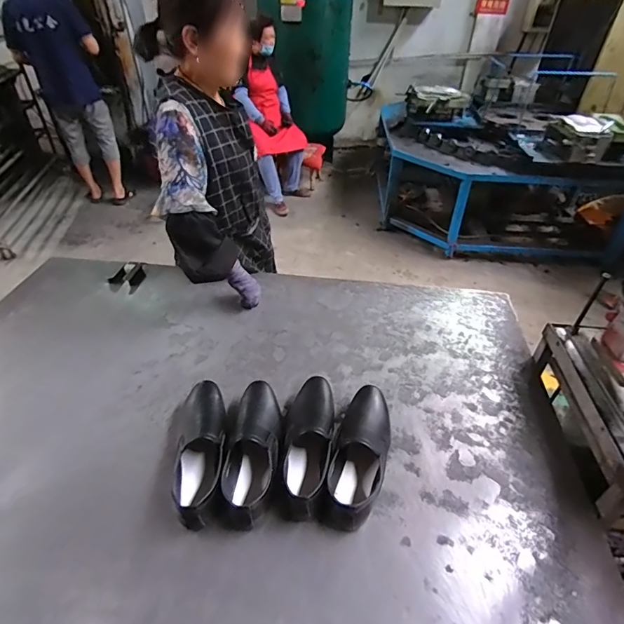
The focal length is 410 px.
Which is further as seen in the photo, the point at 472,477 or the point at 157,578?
the point at 472,477

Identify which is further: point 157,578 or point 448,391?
point 448,391

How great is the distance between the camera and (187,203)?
972mm

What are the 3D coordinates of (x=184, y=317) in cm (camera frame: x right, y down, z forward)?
(-34.8, 1.4, 111.6)

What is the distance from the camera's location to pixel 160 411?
2.868 feet

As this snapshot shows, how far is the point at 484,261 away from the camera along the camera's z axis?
269.6 cm

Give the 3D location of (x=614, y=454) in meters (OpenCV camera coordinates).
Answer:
(0.533, 0.251, 0.720)

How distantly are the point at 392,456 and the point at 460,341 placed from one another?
1.326 feet

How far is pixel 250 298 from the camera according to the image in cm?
112.4

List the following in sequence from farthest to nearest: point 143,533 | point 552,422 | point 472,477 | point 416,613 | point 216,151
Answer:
point 216,151
point 552,422
point 472,477
point 143,533
point 416,613

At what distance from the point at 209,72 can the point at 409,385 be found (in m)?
0.910

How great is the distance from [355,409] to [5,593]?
2.116 feet

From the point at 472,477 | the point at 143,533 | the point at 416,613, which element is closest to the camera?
the point at 416,613

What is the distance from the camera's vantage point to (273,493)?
727mm

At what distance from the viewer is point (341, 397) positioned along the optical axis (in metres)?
0.912

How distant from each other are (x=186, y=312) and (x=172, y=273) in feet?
0.719

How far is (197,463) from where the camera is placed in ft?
2.563

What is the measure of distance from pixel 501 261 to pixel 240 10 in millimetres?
2276

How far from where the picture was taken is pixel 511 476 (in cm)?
78.6

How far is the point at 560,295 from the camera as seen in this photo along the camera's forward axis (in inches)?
95.58

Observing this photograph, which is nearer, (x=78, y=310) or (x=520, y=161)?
(x=78, y=310)

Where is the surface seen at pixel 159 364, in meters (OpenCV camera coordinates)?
(-0.366, 0.125, 0.981)

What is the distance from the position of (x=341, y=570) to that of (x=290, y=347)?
50.8 cm
